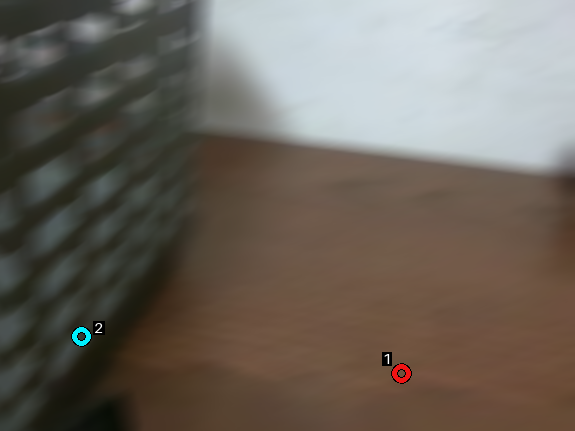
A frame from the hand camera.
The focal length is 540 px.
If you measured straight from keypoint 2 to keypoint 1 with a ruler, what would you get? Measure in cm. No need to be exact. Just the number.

18

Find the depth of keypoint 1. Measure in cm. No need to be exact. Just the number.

32

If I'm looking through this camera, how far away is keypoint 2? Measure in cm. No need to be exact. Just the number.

28

